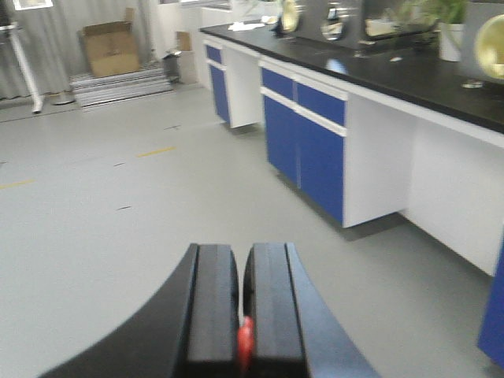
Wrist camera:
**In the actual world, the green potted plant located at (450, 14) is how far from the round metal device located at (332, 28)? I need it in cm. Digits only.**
48.8

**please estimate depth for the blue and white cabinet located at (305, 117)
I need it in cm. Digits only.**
172.7

